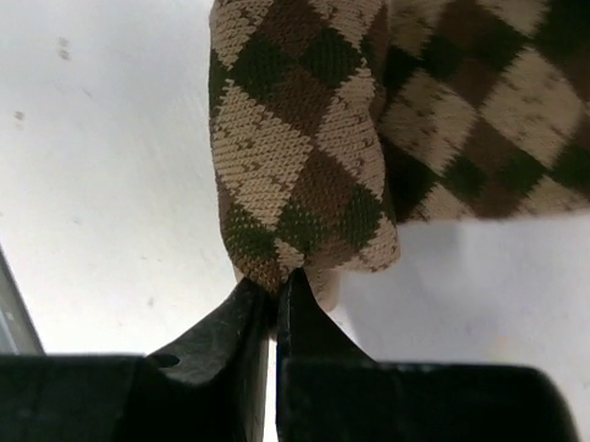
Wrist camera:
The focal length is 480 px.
For the spot at (305, 311) and the spot at (161, 164), which is farther from the camera?
spot at (161, 164)
The spot at (455, 97) is how far from the camera (centimeters)?
13.9
Give me the direct distance from the spot at (305, 311) to the spot at (200, 94). Answer in centimeters.
11.5
Any idea how far the spot at (44, 246) is from the spot at (84, 170) (centimeters)?
4.8
I want to know how far the spot at (200, 94) is from the camera. Answer in centimeters.
18.3
depth of the spot at (44, 246)
Answer in centimeters.
22.9
Where along the depth axis is the spot at (84, 170), counting from the camera (centimeters)?
21.0
